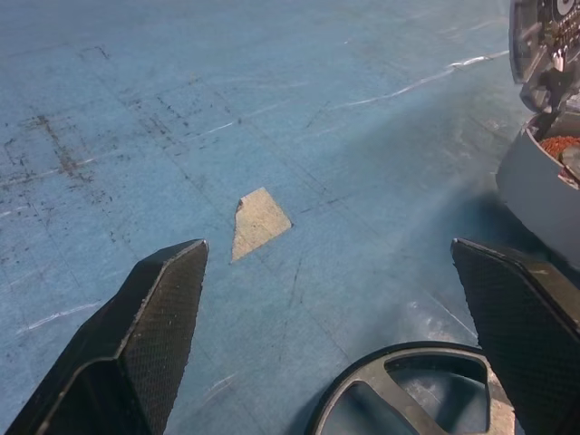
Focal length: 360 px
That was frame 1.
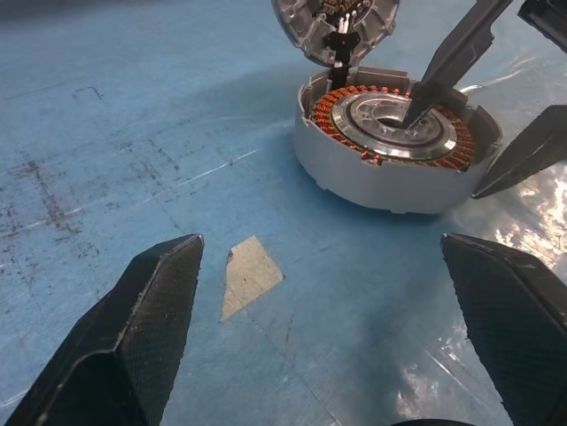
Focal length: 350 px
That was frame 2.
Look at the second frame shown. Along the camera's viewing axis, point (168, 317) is 7.7 centimetres out.
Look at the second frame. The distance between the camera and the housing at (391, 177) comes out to 14.2 centimetres.
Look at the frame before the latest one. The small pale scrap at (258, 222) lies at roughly 14.8 centimetres from the camera.
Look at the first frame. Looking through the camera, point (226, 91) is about 20.4 centimetres away.
